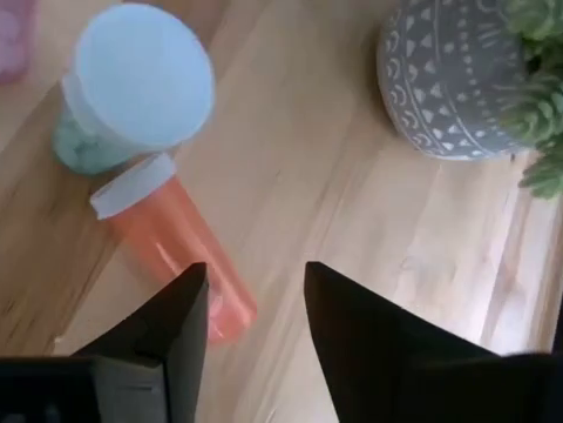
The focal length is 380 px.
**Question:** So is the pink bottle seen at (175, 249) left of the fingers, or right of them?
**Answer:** left

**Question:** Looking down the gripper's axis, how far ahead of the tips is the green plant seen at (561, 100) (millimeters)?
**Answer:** 22 millimeters

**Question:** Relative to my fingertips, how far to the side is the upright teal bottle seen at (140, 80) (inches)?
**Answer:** left: 1.0 inches

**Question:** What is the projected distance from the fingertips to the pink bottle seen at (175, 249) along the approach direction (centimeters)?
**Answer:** 2.0 centimeters

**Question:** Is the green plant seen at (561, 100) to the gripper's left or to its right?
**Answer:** right

